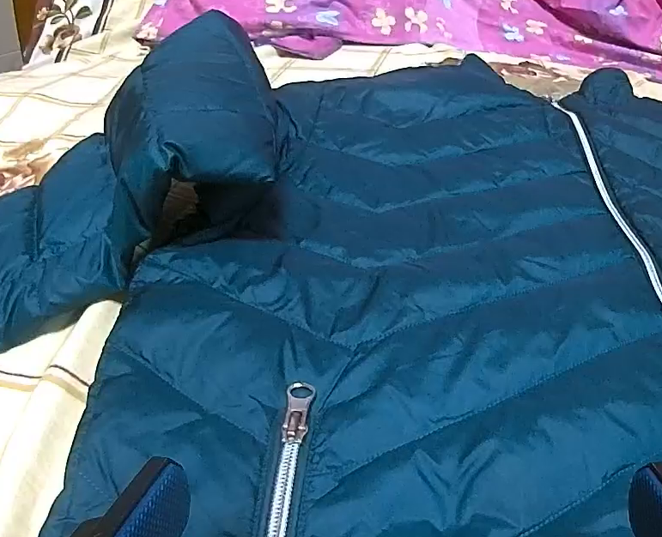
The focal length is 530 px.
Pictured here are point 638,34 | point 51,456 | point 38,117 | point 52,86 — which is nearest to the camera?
point 51,456

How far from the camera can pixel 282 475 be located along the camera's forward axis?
17.2 centimetres

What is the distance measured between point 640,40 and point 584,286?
85.3 cm

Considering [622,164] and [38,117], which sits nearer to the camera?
[622,164]

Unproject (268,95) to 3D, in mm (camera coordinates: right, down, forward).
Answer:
(-38, -101, 296)

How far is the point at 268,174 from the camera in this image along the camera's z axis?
24.6cm

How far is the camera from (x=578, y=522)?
0.477 ft

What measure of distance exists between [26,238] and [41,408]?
0.114 m

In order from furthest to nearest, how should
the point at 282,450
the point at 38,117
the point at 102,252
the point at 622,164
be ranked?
the point at 38,117 > the point at 622,164 > the point at 102,252 > the point at 282,450

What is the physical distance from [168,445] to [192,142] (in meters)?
0.134

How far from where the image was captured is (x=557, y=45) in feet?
2.749

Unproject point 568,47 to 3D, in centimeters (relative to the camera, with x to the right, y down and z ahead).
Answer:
(41.7, -41.9, 83.9)

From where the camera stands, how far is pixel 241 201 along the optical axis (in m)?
0.265

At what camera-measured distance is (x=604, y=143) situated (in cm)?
37.7

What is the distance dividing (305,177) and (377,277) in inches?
4.57

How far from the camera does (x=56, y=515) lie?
157 mm

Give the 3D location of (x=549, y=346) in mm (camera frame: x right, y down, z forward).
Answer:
(91, 32, 207)

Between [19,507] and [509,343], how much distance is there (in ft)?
0.738

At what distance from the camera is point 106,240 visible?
0.260 metres

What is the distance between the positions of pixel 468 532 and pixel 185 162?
19.0 centimetres

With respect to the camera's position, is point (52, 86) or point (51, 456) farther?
point (52, 86)

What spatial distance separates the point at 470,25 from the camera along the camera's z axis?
0.779 meters

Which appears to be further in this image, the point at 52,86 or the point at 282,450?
the point at 52,86
